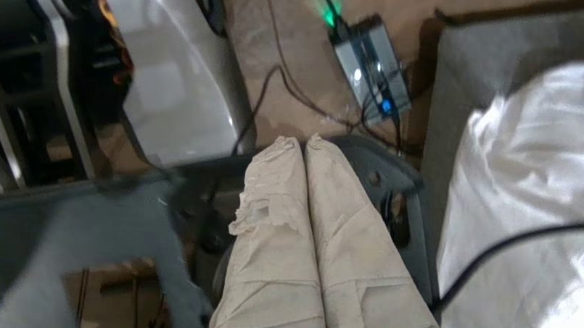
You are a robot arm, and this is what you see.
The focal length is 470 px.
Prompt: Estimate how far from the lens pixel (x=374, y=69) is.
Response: About 94.4 centimeters.

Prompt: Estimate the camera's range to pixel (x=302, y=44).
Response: About 93.3 centimeters.

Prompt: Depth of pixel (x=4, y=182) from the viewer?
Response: About 67.7 centimeters.

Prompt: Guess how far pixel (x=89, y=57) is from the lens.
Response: About 60.8 centimeters.

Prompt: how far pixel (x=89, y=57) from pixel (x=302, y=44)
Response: About 44.2 centimeters.

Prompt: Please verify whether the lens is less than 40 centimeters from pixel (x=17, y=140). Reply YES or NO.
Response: NO.

